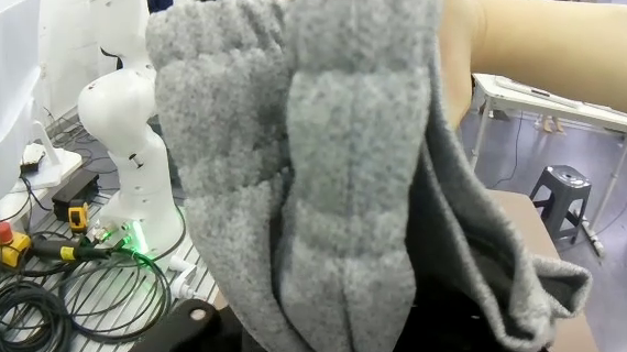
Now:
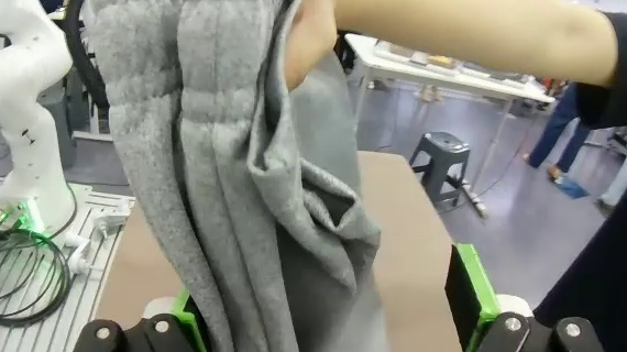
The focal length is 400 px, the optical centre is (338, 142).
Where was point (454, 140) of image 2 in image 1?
[576, 174]
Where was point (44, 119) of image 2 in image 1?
[154, 143]
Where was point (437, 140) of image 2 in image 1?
[559, 174]
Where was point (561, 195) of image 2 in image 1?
out of view
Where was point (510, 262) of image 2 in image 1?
[624, 305]
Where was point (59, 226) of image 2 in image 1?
[165, 249]
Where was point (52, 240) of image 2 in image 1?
[155, 262]
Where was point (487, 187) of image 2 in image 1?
[606, 225]
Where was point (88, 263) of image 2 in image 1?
[191, 289]
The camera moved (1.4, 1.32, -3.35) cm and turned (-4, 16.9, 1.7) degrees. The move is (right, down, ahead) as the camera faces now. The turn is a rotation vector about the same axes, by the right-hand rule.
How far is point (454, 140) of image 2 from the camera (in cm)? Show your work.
Same point in image 1: (576, 174)
Lens distortion: too large to triangulate
Depth by eye ≈ 241.7 cm
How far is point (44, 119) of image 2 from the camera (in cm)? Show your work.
Same point in image 1: (154, 143)
Lens distortion: too large to triangulate
Depth by eye ≈ 60.4 cm
